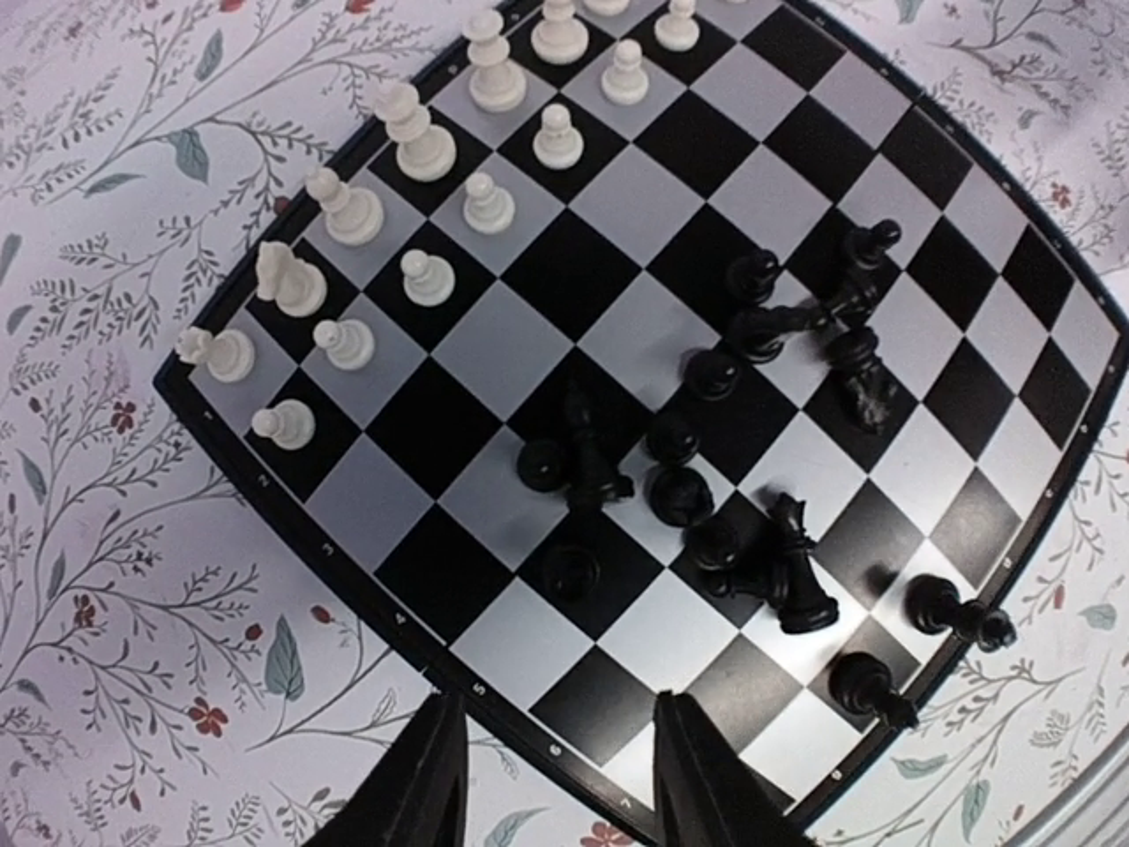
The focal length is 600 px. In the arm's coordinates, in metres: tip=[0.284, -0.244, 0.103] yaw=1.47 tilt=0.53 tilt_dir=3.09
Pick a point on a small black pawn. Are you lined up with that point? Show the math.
Small black pawn: pixel (935, 609)
Going straight down, the gripper lands at: (569, 610)
Error right in the picture ≈ 0.117 m
Error up in the picture ≈ -0.004 m
Picture right, in the arm's axes = (cos(yaw), sin(yaw)) = (cos(1.47), sin(1.47)) = (0.101, 0.995)
Picture up, in the arm's axes = (-sin(yaw), cos(yaw)) = (-0.995, 0.101)
Move = error right × picture right + error up × picture up = 0.117 × (0.101, 0.995) + (-0.004) × (-0.995, 0.101) = (0.016, 0.116) m
Target = tip + move = (0.284, -0.244) + (0.016, 0.116) = (0.300, -0.128) m
Distance to move = √(0.016² + 0.116²) = 0.117 m
Lined up (within 0.02 m)? 0.117 ≥ 0.02, so no
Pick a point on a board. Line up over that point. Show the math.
Board: pixel (773, 136)
Going straight down, the gripper lands at: (569, 610)
Error right in the picture ≈ 0.070 m
Error up in the picture ≈ 0.153 m
Picture right, in the arm's axes = (cos(yaw), sin(yaw)) = (cos(1.47), sin(1.47)) = (0.101, 0.995)
Picture up, in the arm's axes = (-sin(yaw), cos(yaw)) = (-0.995, 0.101)
Move = error right × picture right + error up × picture up = 0.070 × (0.101, 0.995) + 0.153 × (-0.995, 0.101) = (-0.145, 0.085) m
Target = tip + move = (0.284, -0.244) + (-0.145, 0.085) = (0.139, -0.159) m
Distance to move = √((-0.145)² + 0.085²) = 0.168 m
Lined up already (within 0.02 m)? 0.168 ≥ 0.02, so no
